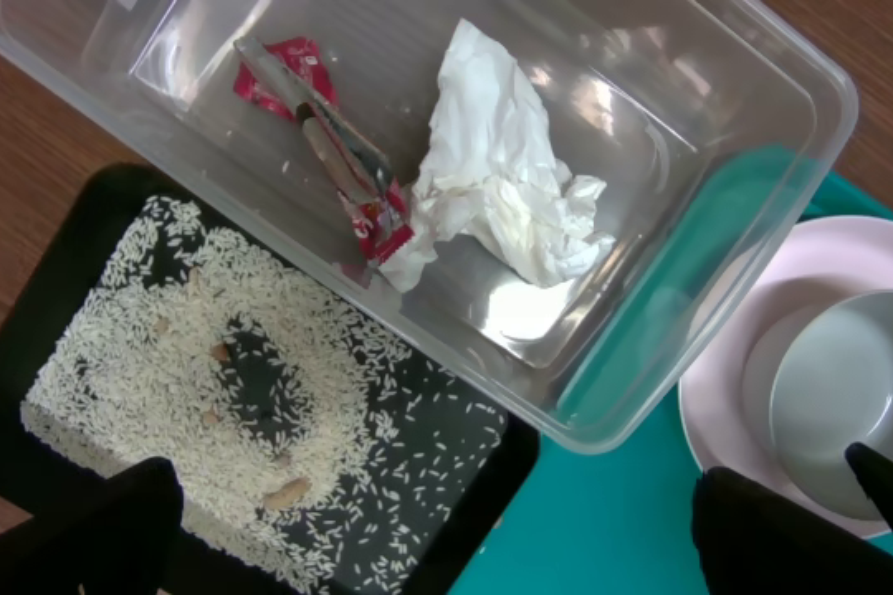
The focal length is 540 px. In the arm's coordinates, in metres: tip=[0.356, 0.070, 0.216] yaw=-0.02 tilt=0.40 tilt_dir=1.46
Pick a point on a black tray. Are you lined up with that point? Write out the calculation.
Black tray: at (23, 331)
Spot straight below the gripper: (423, 336)
Gap right in the image ≈ -0.221 m
Gap up in the image ≈ 0.002 m
Image right, in the arm's axes = (cos(yaw), sin(yaw)) = (cos(-0.02), sin(-0.02)) = (1.000, -0.020)
Image up, in the arm's axes = (-sin(yaw), cos(yaw)) = (0.020, 1.000)
Move = gap right × image right + gap up × image up = -0.221 × (1.000, -0.020) + 0.002 × (0.020, 1.000) = (-0.221, 0.006) m
Target = tip + move = (0.356, 0.070) + (-0.221, 0.006) = (0.135, 0.076) m
Distance to move = √((-0.221)² + 0.006²) = 0.221 m
Lined up (within 0.02 m)? 0.221 ≥ 0.02, so no
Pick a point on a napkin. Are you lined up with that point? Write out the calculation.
Napkin: at (513, 182)
Spot straight below the gripper: (423, 336)
Gap right in the image ≈ 0.043 m
Gap up in the image ≈ 0.083 m
Image right, in the arm's axes = (cos(yaw), sin(yaw)) = (cos(-0.02), sin(-0.02)) = (1.000, -0.020)
Image up, in the arm's axes = (-sin(yaw), cos(yaw)) = (0.020, 1.000)
Move = gap right × image right + gap up × image up = 0.043 × (1.000, -0.020) + 0.083 × (0.020, 1.000) = (0.045, 0.082) m
Target = tip + move = (0.356, 0.070) + (0.045, 0.082) = (0.401, 0.152) m
Distance to move = √(0.045² + 0.082²) = 0.094 m
Lined up (within 0.02 m)? 0.094 ≥ 0.02, so no
